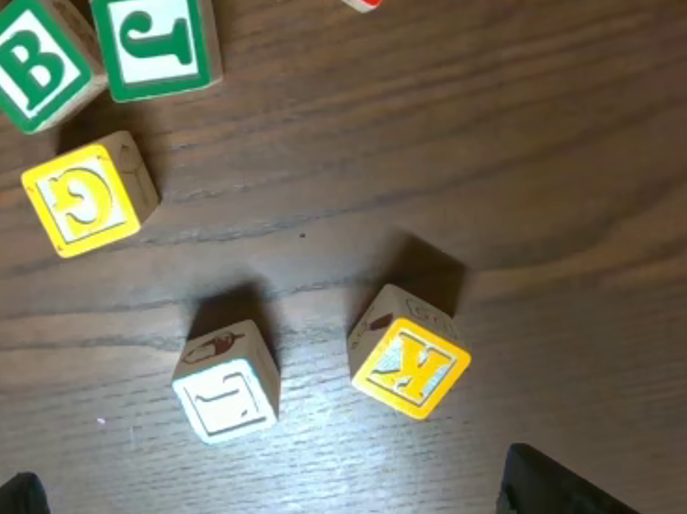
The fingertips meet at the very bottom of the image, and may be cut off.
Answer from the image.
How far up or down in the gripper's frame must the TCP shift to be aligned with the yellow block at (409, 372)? 4.0 cm down
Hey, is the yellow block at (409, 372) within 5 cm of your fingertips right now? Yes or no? No
